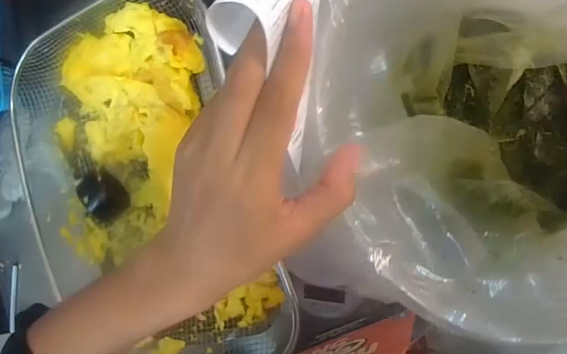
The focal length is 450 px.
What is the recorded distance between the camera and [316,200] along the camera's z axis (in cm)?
20.0

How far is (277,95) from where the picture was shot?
6.62 inches

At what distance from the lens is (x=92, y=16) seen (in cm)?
40.7

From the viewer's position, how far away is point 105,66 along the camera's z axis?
0.435m

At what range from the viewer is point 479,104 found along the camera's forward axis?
1.270 feet

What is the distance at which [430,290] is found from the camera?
209 millimetres

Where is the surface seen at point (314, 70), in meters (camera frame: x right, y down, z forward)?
(0.014, -0.050, 0.209)

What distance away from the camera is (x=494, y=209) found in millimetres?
316

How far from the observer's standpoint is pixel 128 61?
1.423 feet

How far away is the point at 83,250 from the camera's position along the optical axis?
49.7 cm
